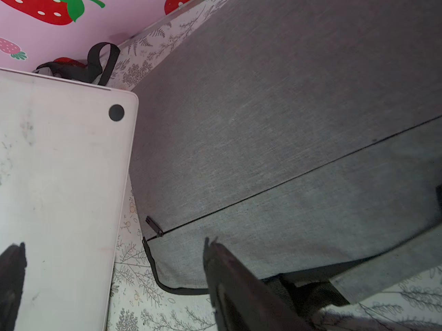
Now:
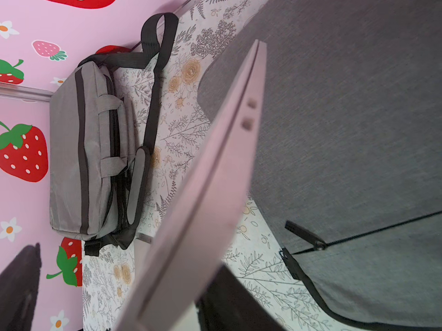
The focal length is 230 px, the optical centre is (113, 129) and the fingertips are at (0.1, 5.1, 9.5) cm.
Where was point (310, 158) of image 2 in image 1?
[166, 171]
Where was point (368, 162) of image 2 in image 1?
[191, 177]
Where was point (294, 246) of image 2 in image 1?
[148, 234]
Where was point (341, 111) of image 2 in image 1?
[186, 141]
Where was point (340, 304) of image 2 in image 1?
[164, 276]
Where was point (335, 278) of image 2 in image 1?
[165, 258]
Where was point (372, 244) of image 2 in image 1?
[184, 232]
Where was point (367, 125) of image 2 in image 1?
[195, 152]
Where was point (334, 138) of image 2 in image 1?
[179, 158]
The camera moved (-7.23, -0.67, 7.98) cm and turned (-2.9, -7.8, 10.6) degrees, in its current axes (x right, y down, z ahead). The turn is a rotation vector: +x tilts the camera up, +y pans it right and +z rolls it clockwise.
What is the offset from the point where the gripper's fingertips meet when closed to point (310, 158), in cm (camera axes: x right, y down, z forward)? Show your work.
In image 1: (166, 171)
Lens distortion: small
Corrected for the turn = (166, 171) rotated by (2.9, 7.8, -10.6) degrees = (206, 147)
Shift in x = 206 − 310 = -104 px
Pixels from centre = 206 − 113 = 93 px
Depth = (focal length × move right − pixels from centre × move ahead) ÷ shift = (230 × (-7.23) − 93 × 7.98) ÷ (-104) = (-1662.9 − 742.14) ÷ (-104) = -2405.04 ÷ (-104) = 23.1 cm
Right of the camera ≈ 19.9 cm
Down from the camera ≈ 2.7 cm
From the fingertips = (right, down, depth) − fingertips = (19.9, 2.7, 23.1) − (0.1, 5.1, 9.5) = (19.8, -2.4, 13.6) cm
Between the fingers? no
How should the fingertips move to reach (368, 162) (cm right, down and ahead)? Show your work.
In image 1: (191, 177)
Lens distortion: small
Corrected for the turn = (191, 177) rotated by (2.9, 7.8, -10.6) degrees = (234, 149)
Shift in x = 234 − 368 = -134 px
Pixels from centre = 234 − 113 = 121 px
Depth = (focal length × move right − pixels from centre × move ahead) ÷ shift = (230 × (-7.23) − 121 × 7.98) ÷ (-134) = (-1662.9 − 965.58) ÷ (-134) = -2628.48 ÷ (-134) = 19.6 cm
Right of the camera ≈ 21.9 cm
Down from the camera ≈ 2.6 cm
From the fingertips = (right, down, depth) − fingertips = (21.9, 2.6, 19.6) − (0.1, 5.1, 9.5) = (21.8, -2.5, 10.1) cm
Between the fingers? no
